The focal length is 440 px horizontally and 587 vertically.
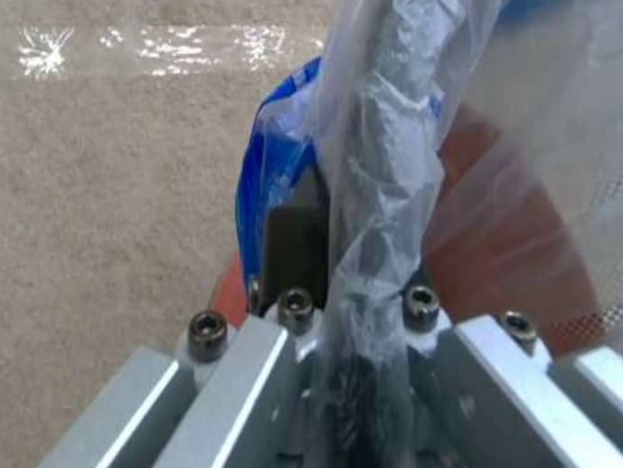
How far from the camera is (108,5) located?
41.2cm

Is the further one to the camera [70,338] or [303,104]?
[70,338]

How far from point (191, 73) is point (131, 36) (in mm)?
62

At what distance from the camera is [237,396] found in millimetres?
75

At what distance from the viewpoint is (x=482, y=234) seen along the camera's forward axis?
199 mm

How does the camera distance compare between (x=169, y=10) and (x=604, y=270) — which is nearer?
(x=604, y=270)

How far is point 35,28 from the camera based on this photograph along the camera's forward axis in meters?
0.381

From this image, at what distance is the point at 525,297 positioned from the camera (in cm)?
20.3

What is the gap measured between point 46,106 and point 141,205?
105 millimetres

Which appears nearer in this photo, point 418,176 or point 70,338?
point 418,176

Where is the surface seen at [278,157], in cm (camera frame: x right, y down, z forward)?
(-1.1, -1.9, 14.5)

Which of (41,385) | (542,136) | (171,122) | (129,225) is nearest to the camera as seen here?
(542,136)

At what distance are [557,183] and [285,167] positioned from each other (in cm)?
11.6

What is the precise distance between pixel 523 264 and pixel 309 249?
4.96 inches

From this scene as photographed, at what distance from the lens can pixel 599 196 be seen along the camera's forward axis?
0.609 ft

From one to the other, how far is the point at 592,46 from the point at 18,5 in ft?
1.447

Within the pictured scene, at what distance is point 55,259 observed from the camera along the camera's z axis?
342mm

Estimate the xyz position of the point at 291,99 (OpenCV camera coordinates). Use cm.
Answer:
(-0.7, -3.6, 15.8)

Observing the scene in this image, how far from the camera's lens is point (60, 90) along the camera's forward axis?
37.5 cm

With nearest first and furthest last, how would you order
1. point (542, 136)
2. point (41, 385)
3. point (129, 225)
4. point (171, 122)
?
point (542, 136)
point (41, 385)
point (129, 225)
point (171, 122)

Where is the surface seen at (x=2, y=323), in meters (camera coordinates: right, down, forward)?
(-0.229, 0.050, 0.320)

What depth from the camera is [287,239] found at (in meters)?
0.113

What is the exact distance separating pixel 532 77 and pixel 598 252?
68mm
